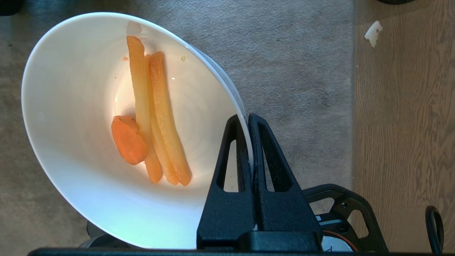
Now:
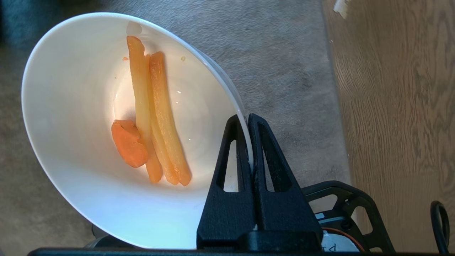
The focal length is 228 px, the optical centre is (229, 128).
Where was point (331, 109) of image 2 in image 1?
[344, 131]
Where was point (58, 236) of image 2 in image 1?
[47, 216]
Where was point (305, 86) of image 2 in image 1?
[324, 106]
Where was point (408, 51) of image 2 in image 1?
[427, 88]
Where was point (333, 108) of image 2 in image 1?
[347, 131]
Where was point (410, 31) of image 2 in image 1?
[432, 69]
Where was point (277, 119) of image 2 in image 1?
[291, 133]
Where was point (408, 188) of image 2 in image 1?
[404, 217]
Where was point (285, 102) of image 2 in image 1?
[302, 118]
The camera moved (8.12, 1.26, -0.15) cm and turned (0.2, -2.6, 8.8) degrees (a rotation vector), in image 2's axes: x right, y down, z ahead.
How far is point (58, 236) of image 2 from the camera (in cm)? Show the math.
In image 1: (47, 216)
Lens distortion: small
Corrected for the turn = (47, 216) rotated by (-0.2, 2.6, -8.8) degrees = (78, 239)
Disparity in x = 78 - 58 = 20 px
Pixels from centre = 78 - 229 = -151 px
Depth = (focal length × move right - pixels from centre × move ahead) / disparity = (228 × 8.12 - (-151) × (-0.15)) / 20 = (1851.36 - 22.65) / 20 = 1828.71 / 20 = 91.4 cm
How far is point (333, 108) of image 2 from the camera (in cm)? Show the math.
In image 1: (347, 131)
Lens distortion: small
Corrected for the turn = (347, 131) rotated by (-0.2, 2.6, -8.8) degrees = (359, 113)
Disparity in x = 359 - 333 = 26 px
Pixels from centre = 359 - 229 = 130 px
Depth = (focal length × move right - pixels from centre × move ahead) / disparity = (228 × 8.12 - 130 × (-0.15)) / 26 = (1851.36 - (-19.5)) / 26 = 1870.86 / 26 = 72.0 cm
